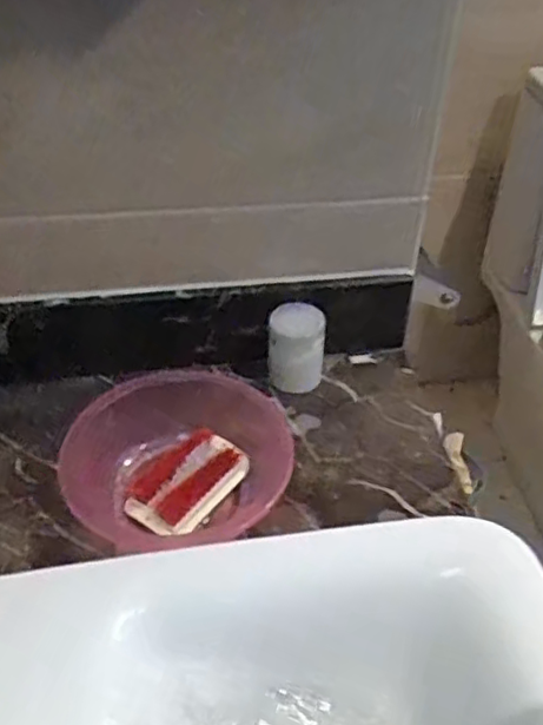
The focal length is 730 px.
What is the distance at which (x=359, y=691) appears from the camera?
0.512 meters

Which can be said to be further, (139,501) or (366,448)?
(366,448)

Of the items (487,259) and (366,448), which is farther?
(487,259)

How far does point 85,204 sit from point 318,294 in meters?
0.257

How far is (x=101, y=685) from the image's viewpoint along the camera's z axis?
479 millimetres

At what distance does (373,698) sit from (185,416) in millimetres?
320

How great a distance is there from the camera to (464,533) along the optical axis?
0.553 metres

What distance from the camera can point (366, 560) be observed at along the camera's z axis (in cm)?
55.2

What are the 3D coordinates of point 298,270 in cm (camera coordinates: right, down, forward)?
(2.8, -9.6, 75.9)

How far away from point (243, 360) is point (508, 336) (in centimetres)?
78.9

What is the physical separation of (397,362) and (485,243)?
642 mm

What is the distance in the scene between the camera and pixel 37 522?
0.666 meters

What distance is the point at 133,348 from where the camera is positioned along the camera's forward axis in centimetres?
78.8

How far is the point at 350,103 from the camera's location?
0.621 m

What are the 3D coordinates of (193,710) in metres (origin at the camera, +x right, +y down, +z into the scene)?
(-0.051, 0.228, 0.488)

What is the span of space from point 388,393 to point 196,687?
39.9 centimetres

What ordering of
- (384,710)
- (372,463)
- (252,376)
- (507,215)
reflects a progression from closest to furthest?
1. (384,710)
2. (372,463)
3. (252,376)
4. (507,215)

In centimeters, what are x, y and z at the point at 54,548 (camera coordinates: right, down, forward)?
(-19.0, 16.3, 65.1)

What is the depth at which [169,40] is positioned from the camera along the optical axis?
64.1 centimetres

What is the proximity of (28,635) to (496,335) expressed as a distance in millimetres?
1200

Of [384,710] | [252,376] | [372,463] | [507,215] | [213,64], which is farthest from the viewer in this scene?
[507,215]

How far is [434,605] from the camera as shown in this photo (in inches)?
21.10
